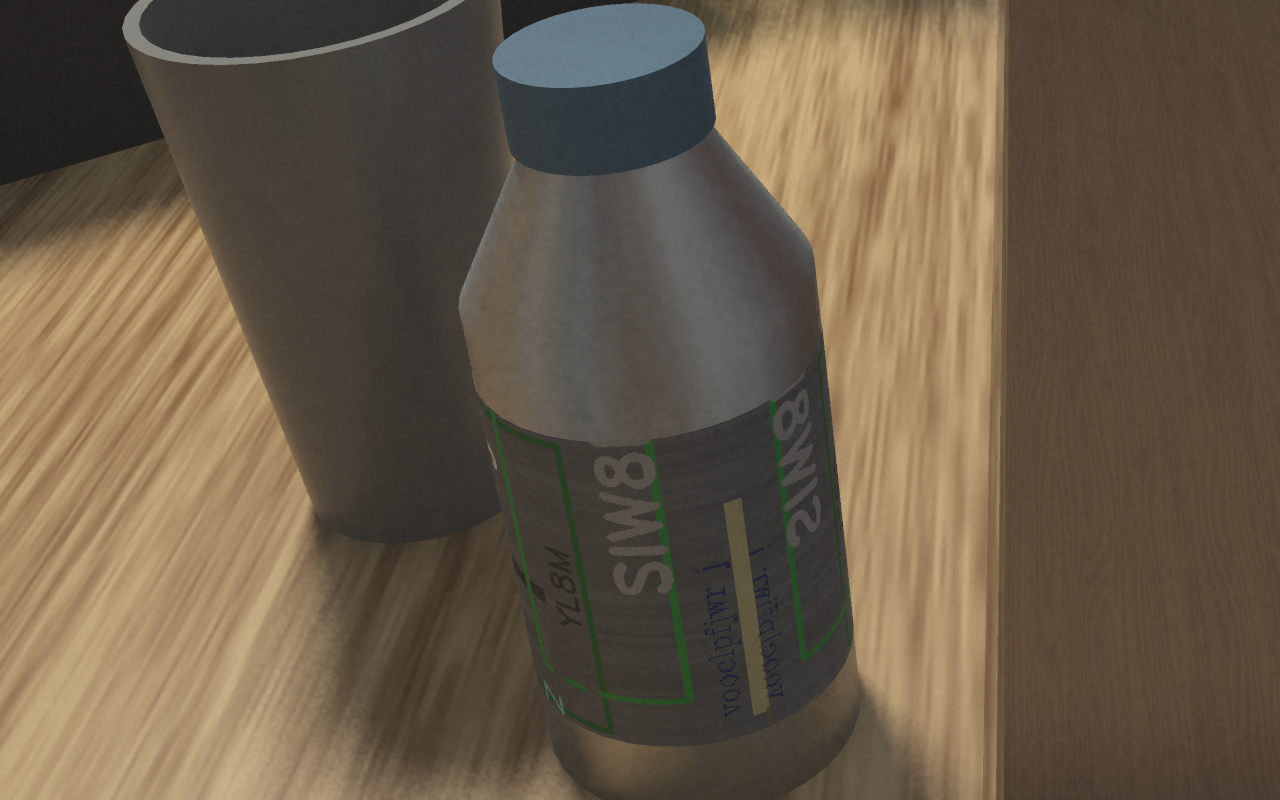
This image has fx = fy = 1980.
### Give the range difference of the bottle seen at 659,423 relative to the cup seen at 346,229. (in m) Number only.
-0.072

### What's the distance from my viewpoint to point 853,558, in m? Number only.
0.369

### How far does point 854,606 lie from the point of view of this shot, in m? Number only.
0.357

